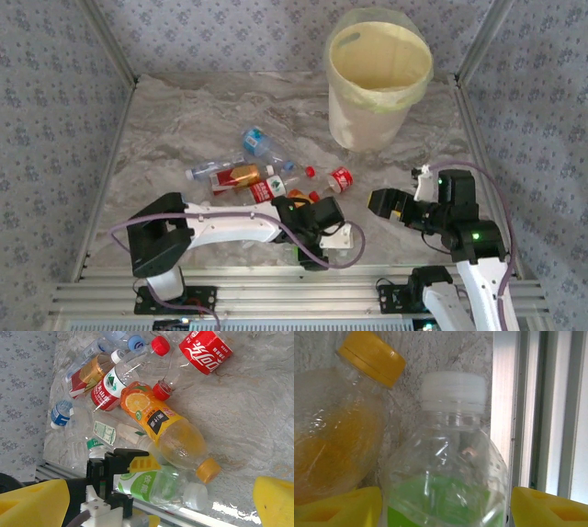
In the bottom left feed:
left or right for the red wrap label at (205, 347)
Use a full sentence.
Measured against the claw, the red wrap label at (205, 347) lies right.
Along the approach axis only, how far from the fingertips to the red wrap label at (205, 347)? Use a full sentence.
The along-axis distance from the fingertips to the red wrap label at (205, 347) works out to 0.186 m.
